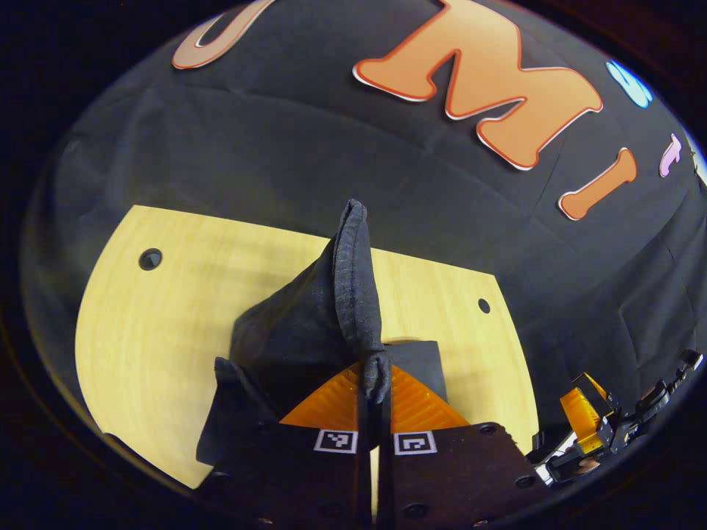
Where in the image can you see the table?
[148, 331]

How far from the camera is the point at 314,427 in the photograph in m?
0.062

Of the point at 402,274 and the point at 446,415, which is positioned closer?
the point at 446,415

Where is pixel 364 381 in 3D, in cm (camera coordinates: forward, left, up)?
(9.6, -0.4, -6.1)

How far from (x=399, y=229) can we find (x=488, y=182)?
0.244m

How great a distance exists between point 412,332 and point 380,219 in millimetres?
311

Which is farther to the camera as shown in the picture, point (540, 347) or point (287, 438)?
point (540, 347)

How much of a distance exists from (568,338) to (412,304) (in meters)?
0.807

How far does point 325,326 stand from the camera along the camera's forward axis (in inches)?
5.22

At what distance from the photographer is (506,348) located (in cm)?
58.5

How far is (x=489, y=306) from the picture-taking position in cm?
67.3

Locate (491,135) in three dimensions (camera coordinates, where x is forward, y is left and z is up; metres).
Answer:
(0.289, -0.224, 0.253)

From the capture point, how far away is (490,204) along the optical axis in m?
0.418

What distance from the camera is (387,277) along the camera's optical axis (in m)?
0.593

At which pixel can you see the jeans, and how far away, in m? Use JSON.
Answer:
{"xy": [317, 324], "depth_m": 0.135}

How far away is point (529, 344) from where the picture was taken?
2.748 feet

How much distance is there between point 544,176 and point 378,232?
410mm

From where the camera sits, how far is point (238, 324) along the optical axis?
378 mm

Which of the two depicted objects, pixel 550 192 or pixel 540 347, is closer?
pixel 550 192
